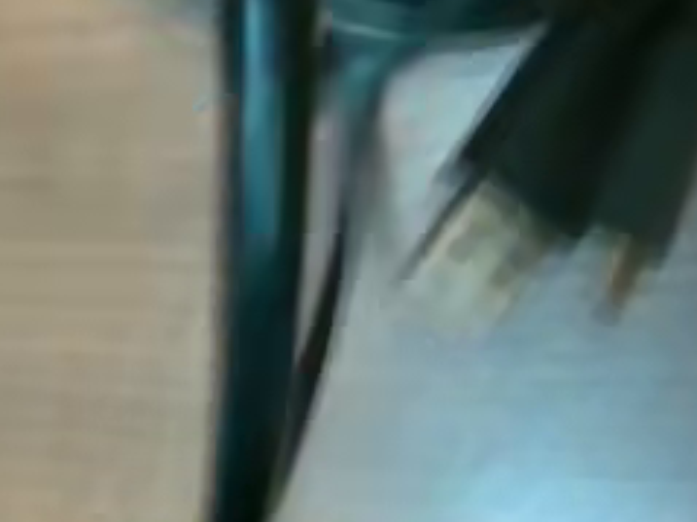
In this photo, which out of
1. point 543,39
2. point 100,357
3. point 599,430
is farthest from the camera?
point 100,357

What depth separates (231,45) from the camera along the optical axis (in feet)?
0.510

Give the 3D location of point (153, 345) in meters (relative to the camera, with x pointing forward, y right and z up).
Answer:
(0.184, -0.039, -0.017)

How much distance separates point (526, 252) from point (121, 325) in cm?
8.0

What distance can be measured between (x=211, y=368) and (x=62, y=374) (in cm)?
3.6

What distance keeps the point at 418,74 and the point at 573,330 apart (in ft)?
0.157

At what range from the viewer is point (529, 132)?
14.7 centimetres

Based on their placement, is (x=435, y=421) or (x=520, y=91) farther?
(x=435, y=421)

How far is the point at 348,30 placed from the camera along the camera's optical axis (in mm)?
149

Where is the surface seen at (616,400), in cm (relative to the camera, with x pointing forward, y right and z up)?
(16.0, 4.3, -2.3)

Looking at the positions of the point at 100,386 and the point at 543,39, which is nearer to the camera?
the point at 543,39

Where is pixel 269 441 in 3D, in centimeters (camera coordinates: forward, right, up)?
(18.4, -1.6, -3.5)

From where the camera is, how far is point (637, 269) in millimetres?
151

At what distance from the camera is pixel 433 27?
14.5 centimetres

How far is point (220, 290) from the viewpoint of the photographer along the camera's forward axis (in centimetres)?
17.4

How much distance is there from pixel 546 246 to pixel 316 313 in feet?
0.137

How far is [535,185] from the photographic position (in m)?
0.150

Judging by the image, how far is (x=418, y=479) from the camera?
0.177 metres

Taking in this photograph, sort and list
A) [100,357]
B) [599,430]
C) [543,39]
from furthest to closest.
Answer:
[100,357] → [599,430] → [543,39]

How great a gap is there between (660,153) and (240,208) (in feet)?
0.224

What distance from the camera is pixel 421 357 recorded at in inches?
6.58

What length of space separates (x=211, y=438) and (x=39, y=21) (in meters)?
0.087

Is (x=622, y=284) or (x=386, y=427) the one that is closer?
(x=622, y=284)
